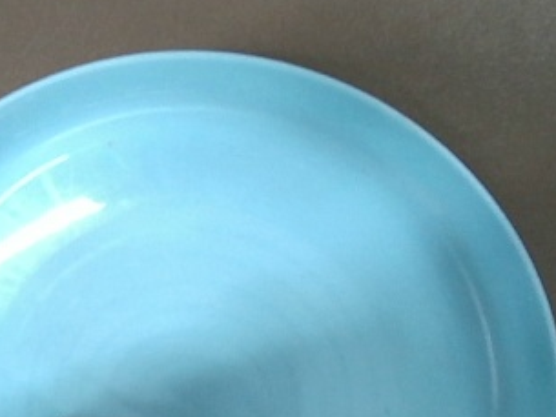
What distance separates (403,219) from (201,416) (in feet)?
0.242

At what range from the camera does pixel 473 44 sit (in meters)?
0.192

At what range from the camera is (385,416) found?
18.9 centimetres

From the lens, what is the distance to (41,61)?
182mm

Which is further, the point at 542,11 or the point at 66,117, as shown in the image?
the point at 542,11

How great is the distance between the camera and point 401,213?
0.182 meters

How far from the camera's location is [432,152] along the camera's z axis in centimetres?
17.3

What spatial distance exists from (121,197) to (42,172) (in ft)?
0.068

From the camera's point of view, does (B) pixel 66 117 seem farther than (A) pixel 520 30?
No

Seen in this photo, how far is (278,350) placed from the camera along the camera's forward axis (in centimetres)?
18.6

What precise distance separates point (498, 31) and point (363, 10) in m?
0.035

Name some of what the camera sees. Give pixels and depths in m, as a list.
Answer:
- blue plate (152, 170): 0.179 m

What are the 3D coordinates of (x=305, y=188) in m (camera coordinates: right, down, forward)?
(0.006, -0.005, 0.182)

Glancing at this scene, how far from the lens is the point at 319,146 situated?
7.02 inches

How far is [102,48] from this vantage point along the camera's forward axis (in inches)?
7.22

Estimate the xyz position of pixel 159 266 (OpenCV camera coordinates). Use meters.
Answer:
(-0.031, 0.015, 0.182)

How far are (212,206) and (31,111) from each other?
0.050 metres
